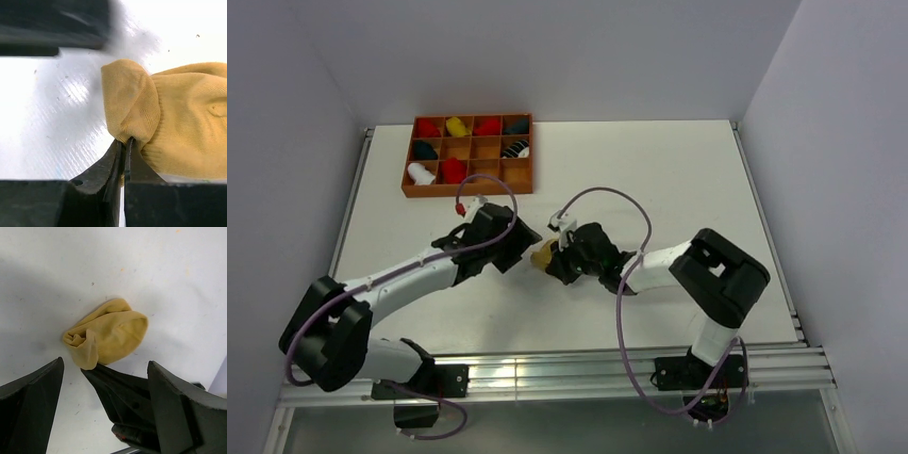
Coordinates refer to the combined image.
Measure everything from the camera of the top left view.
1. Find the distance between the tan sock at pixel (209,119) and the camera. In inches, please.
It's roughly 4.8 in from the lens.
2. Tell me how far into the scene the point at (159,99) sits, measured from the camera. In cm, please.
Around 14.0 cm.
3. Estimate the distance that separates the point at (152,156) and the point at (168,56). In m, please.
About 0.075 m apart.
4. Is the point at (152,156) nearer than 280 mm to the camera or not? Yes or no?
Yes
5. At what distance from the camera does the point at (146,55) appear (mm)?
Approximately 162 mm.
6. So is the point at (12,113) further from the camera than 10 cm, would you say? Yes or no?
Yes
